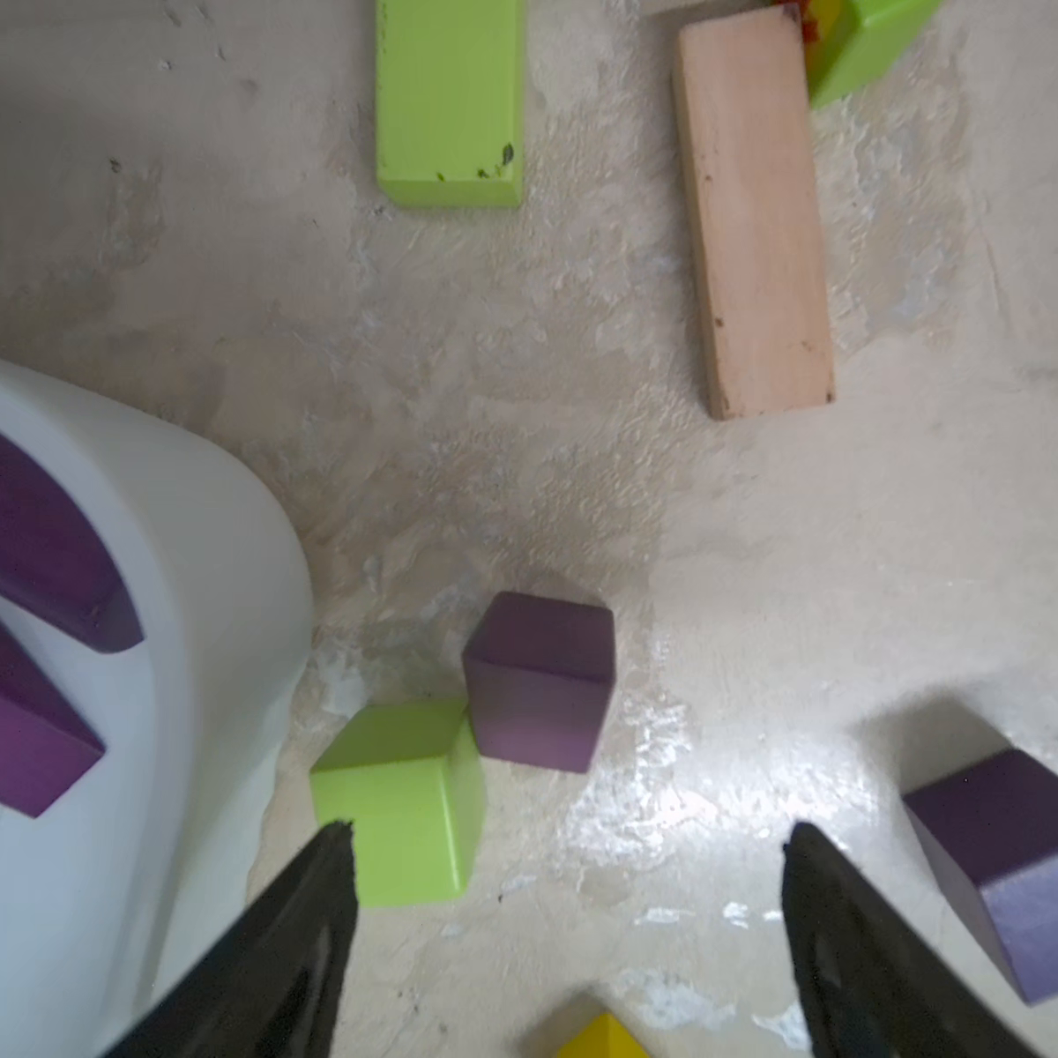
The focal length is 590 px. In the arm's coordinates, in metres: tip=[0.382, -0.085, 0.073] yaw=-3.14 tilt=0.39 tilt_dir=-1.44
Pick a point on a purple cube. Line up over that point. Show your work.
Purple cube: pixel (539, 681)
Going straight down, the gripper lands at: (581, 750)
Error right in the picture ≈ -0.007 m
Error up in the picture ≈ 0.020 m
Picture right, in the arm's axes = (cos(yaw), sin(yaw)) = (cos(-3.14), sin(-3.14)) = (-1.000, -0.002)
Picture up, in the arm's axes = (-sin(yaw), cos(yaw)) = (0.002, -1.000)
Move = error right × picture right + error up × picture up = -0.007 × (-1.000, -0.002) + 0.020 × (0.002, -1.000) = (0.007, -0.020) m
Target = tip + move = (0.382, -0.085) + (0.007, -0.020) = (0.389, -0.105) m
Distance to move = √(0.007² + (-0.020)²) = 0.021 m
Already lined up (within 0.02 m)? 0.021 ≥ 0.02, so no
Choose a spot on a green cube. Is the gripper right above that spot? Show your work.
Green cube: pixel (399, 796)
Going straight down, the gripper lands at: (581, 750)
Error right in the picture ≈ -0.038 m
Error up in the picture ≈ -0.007 m
Picture right, in the arm's axes = (cos(yaw), sin(yaw)) = (cos(-3.14), sin(-3.14)) = (-1.000, -0.002)
Picture up, in the arm's axes = (-sin(yaw), cos(yaw)) = (0.002, -1.000)
Move = error right × picture right + error up × picture up = -0.038 × (-1.000, -0.002) + (-0.007) × (0.002, -1.000) = (0.038, 0.007) m
Target = tip + move = (0.382, -0.085) + (0.038, 0.007) = (0.420, -0.078) m
Distance to move = √(0.038² + 0.007²) = 0.039 m
Lined up (within 0.02 m)? 0.039 ≥ 0.02, so no
